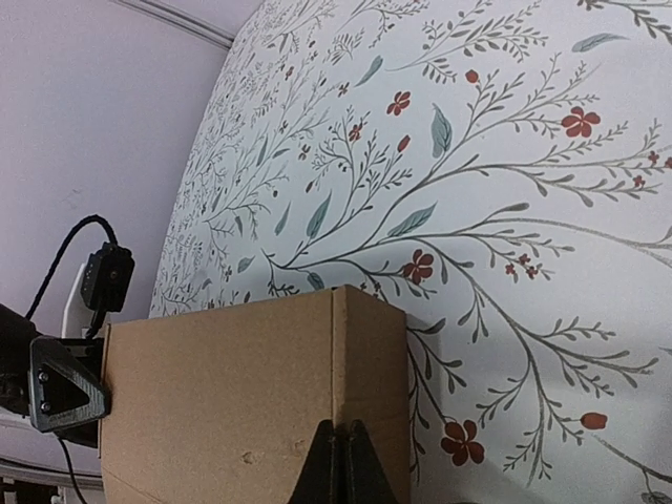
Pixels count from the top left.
Is it more than 24 inches from the camera to the surface at [303, 110]? no
Depth of the surface at [474, 205] from the viewer? 5.3 inches
How far off is the surface at [529, 152] from whoever took this picture? 4.7 inches
Tell me the distance from the camera to the surface at [408, 239]. 6.2 inches
How far away from the viewer does the surface at [185, 320] sit? 5.9 inches
